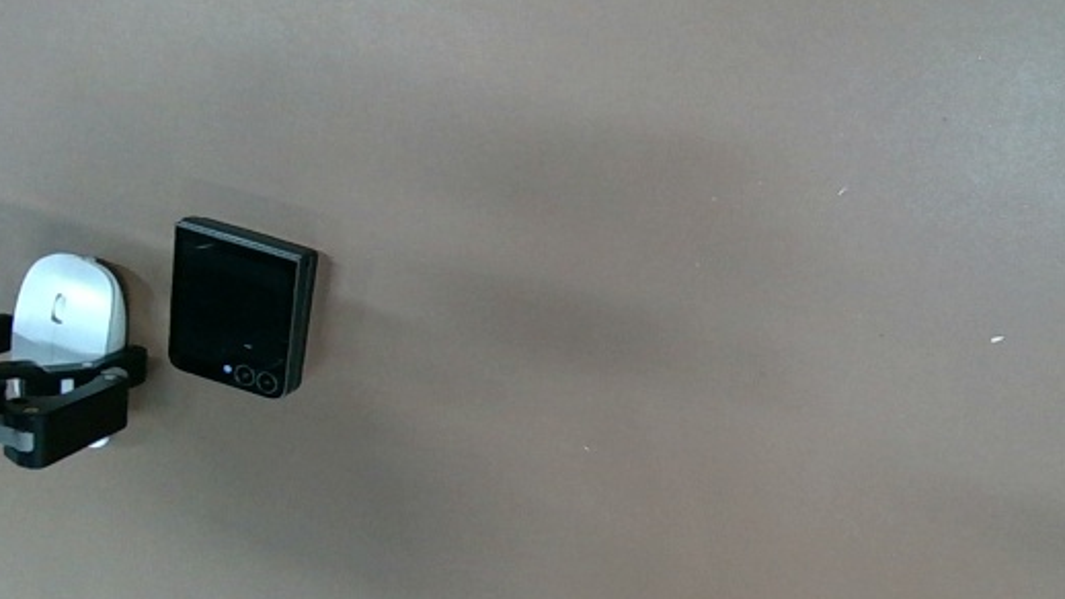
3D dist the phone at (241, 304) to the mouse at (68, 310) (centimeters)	10.3
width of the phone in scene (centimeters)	7.6
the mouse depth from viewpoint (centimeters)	42.6
